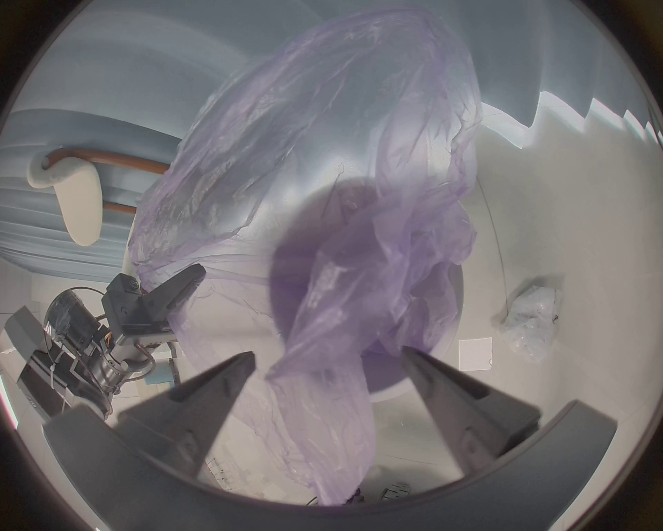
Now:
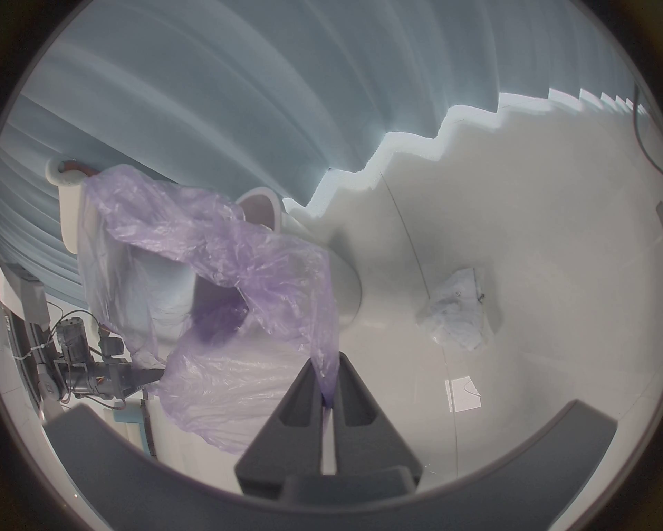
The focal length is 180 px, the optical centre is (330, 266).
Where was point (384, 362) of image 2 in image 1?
[457, 357]
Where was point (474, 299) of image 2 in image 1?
[550, 319]
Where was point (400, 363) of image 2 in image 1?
[470, 359]
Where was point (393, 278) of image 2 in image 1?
[476, 278]
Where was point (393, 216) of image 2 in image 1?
[480, 208]
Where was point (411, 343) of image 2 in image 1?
[483, 342]
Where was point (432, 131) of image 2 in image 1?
[529, 120]
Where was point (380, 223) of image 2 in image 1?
[466, 212]
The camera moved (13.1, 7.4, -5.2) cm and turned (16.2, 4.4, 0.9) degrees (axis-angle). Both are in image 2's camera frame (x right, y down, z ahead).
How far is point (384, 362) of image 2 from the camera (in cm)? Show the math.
Match in image 1: (457, 357)
Lens distortion: too large to triangulate
Depth by eye ≈ 29.0 cm
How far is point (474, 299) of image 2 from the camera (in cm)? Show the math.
Match in image 1: (550, 319)
Lens distortion: too large to triangulate
Depth by eye ≈ 20.5 cm
